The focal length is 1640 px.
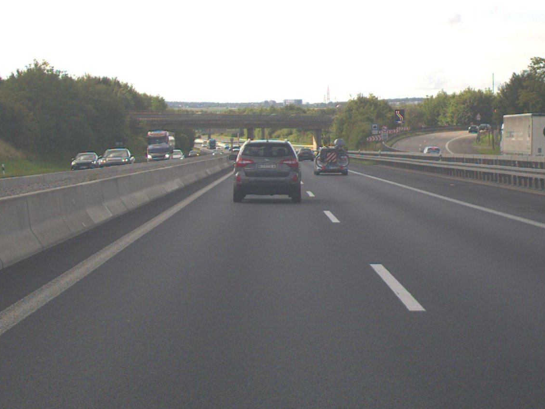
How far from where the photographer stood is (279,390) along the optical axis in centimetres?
1027

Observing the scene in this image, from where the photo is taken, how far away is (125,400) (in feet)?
32.4

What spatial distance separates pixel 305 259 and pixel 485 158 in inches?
2300

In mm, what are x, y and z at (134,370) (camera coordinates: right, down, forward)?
(-936, 1121, 11208)

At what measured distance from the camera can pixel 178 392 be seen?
10133 millimetres

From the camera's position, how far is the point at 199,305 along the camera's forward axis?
15.7 meters

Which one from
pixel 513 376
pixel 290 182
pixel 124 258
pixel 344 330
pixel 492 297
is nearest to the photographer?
pixel 513 376

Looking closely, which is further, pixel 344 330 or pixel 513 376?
pixel 344 330

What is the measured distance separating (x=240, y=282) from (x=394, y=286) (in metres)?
1.80

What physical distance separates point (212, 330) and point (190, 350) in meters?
1.14

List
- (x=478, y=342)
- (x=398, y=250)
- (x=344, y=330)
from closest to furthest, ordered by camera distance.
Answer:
(x=478, y=342)
(x=344, y=330)
(x=398, y=250)

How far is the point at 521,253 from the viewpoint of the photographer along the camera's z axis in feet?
76.4

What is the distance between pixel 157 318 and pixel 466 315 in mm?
2756

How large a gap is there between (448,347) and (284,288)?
5365 mm

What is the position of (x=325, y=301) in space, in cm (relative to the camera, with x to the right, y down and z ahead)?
(52, 93, 1596)

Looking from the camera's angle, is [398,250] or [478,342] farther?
[398,250]

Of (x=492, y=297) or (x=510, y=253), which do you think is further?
(x=510, y=253)

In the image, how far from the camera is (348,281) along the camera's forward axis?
18603mm

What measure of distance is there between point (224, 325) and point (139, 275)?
16.4 feet

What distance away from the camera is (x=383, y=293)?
56.0 feet

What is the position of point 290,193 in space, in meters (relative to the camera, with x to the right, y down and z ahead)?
(0.48, -0.29, 43.38)

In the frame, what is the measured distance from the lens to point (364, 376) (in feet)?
35.8

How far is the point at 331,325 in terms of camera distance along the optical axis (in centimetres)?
1412
